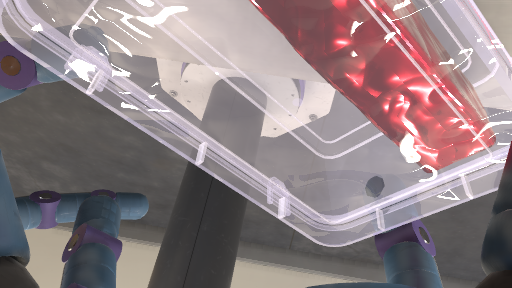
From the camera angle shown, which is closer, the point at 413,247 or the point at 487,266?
the point at 487,266

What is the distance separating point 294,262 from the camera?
2020mm

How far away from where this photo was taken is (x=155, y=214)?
2.002 meters

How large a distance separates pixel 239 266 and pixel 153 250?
1.394 feet

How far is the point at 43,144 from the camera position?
168.3 cm

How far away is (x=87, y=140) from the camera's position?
5.286ft

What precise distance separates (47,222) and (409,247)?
0.251 m

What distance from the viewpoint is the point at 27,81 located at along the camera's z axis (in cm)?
17.0

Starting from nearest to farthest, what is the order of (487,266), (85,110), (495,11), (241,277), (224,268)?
(487,266) → (495,11) → (224,268) → (85,110) → (241,277)

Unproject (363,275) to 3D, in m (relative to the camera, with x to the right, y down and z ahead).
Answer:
(0.512, 0.626, 1.998)

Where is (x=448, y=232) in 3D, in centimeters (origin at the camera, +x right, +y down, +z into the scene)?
(78.5, 36.1, 171.0)

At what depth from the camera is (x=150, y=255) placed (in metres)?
2.019

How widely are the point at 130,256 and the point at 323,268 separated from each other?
926mm

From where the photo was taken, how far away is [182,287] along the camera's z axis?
2.334ft

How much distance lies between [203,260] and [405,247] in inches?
23.99

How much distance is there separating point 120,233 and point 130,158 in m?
0.584

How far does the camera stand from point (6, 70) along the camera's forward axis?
0.169m

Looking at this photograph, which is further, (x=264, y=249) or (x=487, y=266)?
(x=264, y=249)

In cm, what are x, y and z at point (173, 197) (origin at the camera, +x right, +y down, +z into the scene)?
(-36.3, 23.6, 184.8)

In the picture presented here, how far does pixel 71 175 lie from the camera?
184.1cm

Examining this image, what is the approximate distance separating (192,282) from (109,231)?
55.2 centimetres

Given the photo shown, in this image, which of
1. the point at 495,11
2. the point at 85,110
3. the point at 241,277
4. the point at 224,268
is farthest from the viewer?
the point at 241,277

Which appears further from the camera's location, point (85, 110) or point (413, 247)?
point (85, 110)
